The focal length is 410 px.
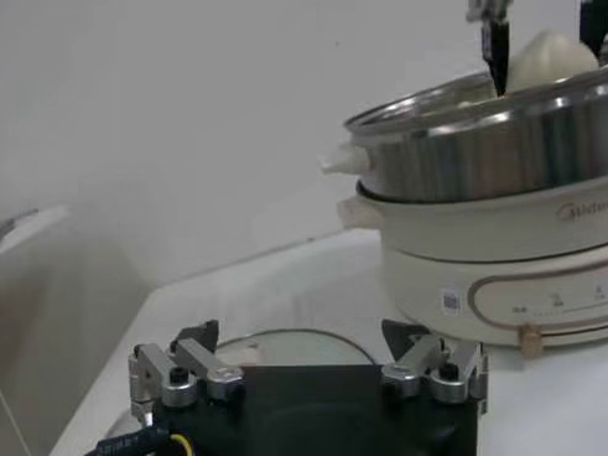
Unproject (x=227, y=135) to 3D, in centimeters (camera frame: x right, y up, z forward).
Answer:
(-13.8, 16.4, 71.9)

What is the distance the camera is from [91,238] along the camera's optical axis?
75.1cm

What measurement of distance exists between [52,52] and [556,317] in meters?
0.790

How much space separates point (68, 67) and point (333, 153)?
0.530 meters

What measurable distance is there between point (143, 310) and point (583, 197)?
0.641 meters

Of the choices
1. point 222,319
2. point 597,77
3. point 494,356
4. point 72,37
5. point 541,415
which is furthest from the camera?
point 72,37

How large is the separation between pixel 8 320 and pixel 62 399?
0.210m

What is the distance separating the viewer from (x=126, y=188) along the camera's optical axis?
731 mm

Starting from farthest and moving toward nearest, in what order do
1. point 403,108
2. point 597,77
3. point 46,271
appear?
point 46,271
point 403,108
point 597,77

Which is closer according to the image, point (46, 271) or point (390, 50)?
point (390, 50)

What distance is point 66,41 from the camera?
2.137ft

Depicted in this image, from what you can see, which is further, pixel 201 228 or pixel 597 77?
pixel 201 228

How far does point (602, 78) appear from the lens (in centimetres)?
27.2

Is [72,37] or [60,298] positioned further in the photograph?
[60,298]

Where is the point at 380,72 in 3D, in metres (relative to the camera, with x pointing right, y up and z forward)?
(0.131, 0.267, 0.710)

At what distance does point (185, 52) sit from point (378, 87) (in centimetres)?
33.5

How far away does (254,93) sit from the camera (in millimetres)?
702

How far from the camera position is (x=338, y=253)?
0.696 metres

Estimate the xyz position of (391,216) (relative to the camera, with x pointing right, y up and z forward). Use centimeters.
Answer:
(8.1, 1.1, 38.6)

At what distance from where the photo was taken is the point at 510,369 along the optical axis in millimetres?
353

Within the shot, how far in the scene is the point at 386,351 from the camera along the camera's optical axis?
42.1 cm

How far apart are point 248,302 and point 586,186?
0.445 meters

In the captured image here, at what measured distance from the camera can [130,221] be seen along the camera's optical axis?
0.748 metres
